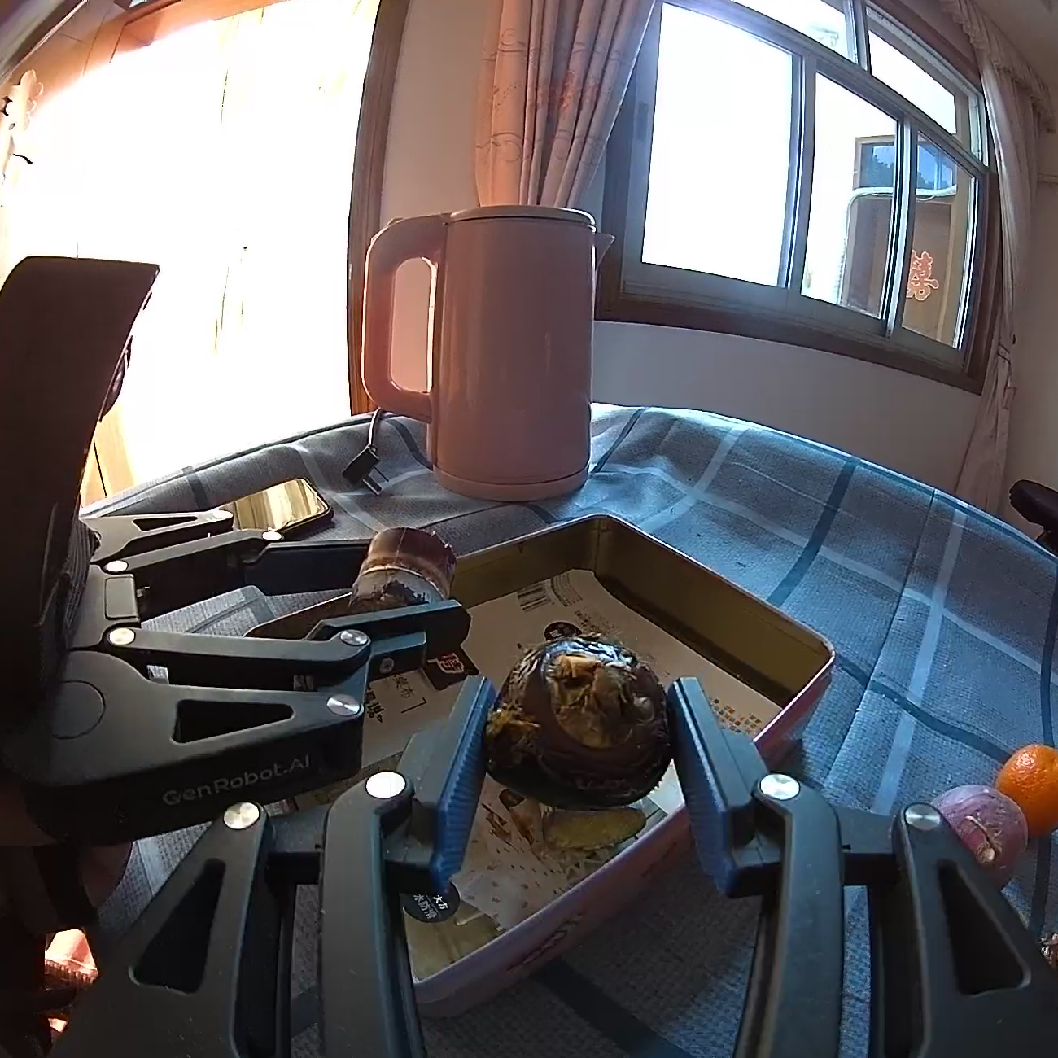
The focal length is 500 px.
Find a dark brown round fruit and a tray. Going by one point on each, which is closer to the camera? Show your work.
Dark brown round fruit: pixel (579, 714), depth ≈ 10.1 cm
Tray: pixel (759, 644), depth ≈ 21.8 cm
Comparison: 10.1 < 21.8
Closer to the camera: dark brown round fruit
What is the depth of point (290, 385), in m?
0.968
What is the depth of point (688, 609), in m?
0.249
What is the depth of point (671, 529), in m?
0.354
